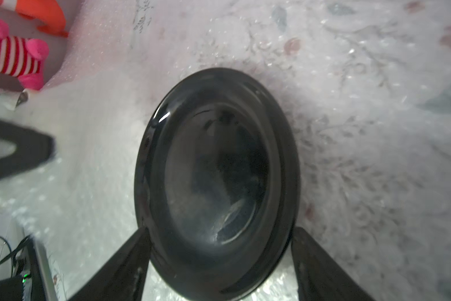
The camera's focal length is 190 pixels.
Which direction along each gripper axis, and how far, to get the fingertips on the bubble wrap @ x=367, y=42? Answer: Right 3.3 inches; up 3.2 inches; forward 2.3 inches.
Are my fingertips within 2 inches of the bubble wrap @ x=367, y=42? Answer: No.
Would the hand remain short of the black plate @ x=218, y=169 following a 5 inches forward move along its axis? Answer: No.
